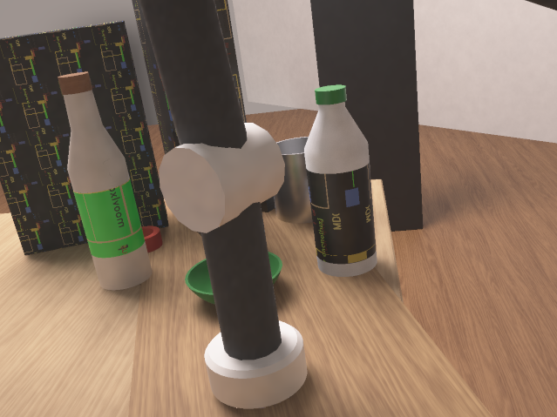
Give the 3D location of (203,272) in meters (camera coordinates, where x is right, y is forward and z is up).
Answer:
(-0.079, 0.611, -0.068)

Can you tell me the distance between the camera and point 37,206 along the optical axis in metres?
0.760

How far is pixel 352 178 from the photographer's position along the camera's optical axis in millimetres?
564

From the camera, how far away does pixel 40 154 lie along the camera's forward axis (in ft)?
2.429

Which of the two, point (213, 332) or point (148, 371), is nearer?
point (148, 371)

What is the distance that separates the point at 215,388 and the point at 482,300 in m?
1.565

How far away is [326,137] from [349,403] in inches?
9.94

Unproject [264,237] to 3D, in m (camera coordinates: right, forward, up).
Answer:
(-0.010, 0.409, -0.020)

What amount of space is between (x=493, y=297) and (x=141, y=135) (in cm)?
143.2

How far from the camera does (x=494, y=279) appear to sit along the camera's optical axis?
193.7 centimetres

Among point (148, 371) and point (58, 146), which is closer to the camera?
point (148, 371)

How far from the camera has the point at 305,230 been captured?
2.397ft

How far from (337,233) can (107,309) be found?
25.4cm

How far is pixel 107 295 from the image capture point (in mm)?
639

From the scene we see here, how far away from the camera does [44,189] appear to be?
2.476ft

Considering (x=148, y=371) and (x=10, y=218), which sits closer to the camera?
(x=148, y=371)

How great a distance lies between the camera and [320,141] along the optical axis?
0.561 m
